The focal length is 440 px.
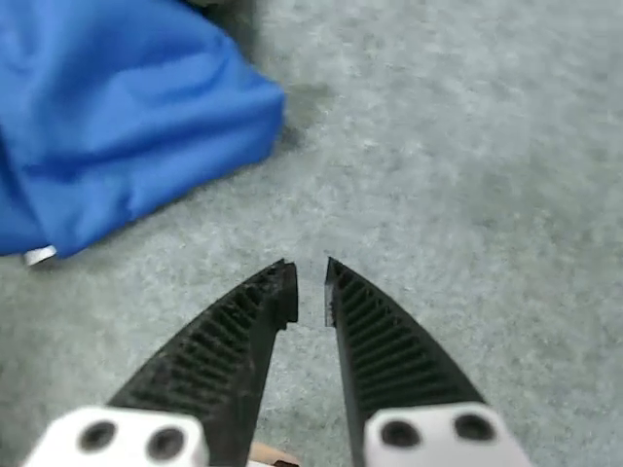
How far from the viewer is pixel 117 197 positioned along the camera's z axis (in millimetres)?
226

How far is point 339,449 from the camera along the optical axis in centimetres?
26.8

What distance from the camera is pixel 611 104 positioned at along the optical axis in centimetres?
25.5

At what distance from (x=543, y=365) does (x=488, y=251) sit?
7.9 cm

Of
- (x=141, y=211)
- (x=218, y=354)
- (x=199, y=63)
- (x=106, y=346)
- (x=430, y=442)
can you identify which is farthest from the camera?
(x=106, y=346)

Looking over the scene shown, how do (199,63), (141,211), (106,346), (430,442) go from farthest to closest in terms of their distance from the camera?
1. (106,346)
2. (141,211)
3. (199,63)
4. (430,442)

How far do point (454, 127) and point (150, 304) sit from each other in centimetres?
20.3

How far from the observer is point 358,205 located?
256mm

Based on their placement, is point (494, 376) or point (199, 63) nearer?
point (199, 63)

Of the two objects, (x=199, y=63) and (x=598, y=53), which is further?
(x=598, y=53)

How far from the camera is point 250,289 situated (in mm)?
122

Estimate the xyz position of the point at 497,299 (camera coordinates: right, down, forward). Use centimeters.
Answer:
(11.4, 4.3, 26.4)

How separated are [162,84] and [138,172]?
0.152 feet

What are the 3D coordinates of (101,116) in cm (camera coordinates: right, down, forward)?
(-9.4, -5.1, 20.3)

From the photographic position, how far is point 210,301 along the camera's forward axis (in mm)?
259

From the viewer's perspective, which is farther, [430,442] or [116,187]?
[116,187]

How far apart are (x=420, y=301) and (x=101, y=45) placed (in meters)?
0.211

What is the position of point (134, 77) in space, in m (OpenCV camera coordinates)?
(-0.078, -0.069, 0.202)

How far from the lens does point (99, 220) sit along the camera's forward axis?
0.229 meters

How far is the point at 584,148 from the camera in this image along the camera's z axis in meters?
0.256

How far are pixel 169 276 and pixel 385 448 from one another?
20.6cm

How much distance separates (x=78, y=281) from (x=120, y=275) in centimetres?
2.4

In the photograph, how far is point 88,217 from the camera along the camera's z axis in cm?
22.8
